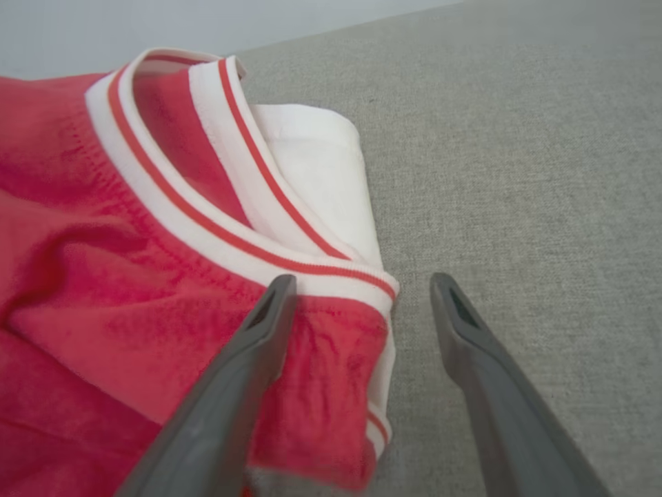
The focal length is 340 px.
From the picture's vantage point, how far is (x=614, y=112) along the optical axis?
13.0cm

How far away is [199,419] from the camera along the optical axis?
0.065 meters

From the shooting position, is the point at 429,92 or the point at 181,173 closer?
the point at 181,173

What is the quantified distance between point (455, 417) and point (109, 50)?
62.6cm

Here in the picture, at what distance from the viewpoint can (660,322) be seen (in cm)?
8.4

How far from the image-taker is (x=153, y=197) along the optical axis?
0.122 meters

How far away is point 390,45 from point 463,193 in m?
0.150

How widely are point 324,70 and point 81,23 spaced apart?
45.6cm

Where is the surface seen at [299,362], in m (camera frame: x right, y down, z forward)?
(-0.008, 0.032, 0.096)

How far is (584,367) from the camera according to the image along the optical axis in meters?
0.085

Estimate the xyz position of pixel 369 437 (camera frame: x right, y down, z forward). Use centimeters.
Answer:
(1.0, 5.0, 8.8)

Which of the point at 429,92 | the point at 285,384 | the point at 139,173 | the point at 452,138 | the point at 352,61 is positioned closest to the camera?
the point at 285,384

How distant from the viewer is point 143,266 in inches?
4.68

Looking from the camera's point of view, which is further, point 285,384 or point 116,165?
point 116,165

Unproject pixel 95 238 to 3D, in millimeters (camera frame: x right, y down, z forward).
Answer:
(-77, -3, 120)

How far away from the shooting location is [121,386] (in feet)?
0.324

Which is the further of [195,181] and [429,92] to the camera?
[429,92]

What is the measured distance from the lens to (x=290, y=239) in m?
0.122

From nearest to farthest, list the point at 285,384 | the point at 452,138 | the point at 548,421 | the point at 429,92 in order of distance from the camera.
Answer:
the point at 548,421
the point at 285,384
the point at 452,138
the point at 429,92

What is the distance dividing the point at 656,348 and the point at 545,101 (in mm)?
117

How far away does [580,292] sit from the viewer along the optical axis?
0.095 meters

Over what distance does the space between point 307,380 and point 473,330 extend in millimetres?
46

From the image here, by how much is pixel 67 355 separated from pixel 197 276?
0.040m
